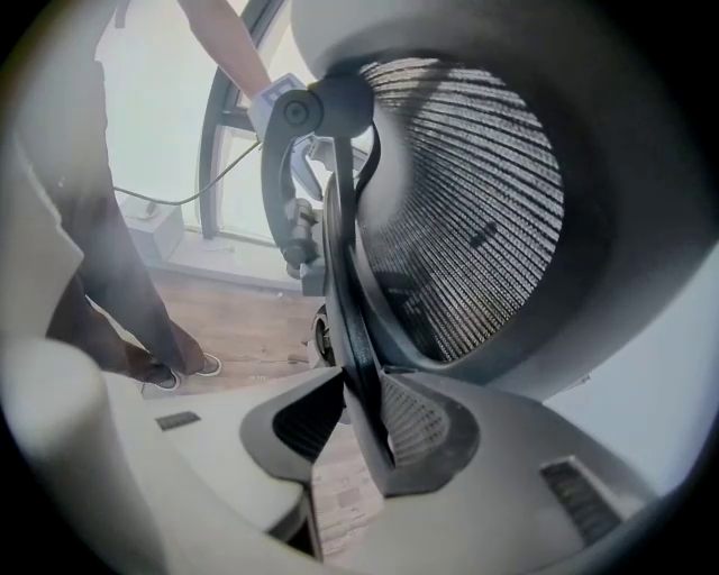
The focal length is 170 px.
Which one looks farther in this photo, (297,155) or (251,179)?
(251,179)

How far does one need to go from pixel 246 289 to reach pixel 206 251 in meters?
0.404

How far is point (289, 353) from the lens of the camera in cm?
95.8

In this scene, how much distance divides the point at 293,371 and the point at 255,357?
0.779 feet

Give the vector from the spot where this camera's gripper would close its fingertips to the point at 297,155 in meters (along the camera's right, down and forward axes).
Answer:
(-0.093, -0.258, 0.112)

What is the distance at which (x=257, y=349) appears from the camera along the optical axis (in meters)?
0.874

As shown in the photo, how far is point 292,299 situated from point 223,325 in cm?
49.5

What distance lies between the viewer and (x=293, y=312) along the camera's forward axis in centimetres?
112.9

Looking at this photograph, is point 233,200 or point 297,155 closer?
point 297,155

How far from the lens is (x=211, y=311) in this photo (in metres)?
0.840

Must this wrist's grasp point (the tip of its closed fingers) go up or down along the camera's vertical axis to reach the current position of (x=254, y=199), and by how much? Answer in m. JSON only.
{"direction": "up", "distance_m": 0.647}

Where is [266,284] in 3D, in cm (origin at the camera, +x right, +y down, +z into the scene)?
(-66.0, -0.5, 110.0)

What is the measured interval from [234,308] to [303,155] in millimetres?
1061

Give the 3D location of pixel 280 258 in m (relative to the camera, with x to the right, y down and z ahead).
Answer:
(-0.614, -0.202, 1.212)

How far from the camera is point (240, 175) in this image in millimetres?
846

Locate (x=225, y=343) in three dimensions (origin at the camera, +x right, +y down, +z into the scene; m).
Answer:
(-0.783, 0.334, 0.798)

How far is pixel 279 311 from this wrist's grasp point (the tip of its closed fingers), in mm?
1123

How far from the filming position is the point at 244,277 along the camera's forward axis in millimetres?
1001

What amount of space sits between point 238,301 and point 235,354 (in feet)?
1.122

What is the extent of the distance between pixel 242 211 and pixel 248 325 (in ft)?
2.633

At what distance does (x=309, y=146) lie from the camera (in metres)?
0.223

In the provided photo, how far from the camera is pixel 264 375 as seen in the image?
32.08 inches

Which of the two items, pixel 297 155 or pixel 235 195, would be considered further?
pixel 235 195

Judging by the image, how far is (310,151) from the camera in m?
0.233
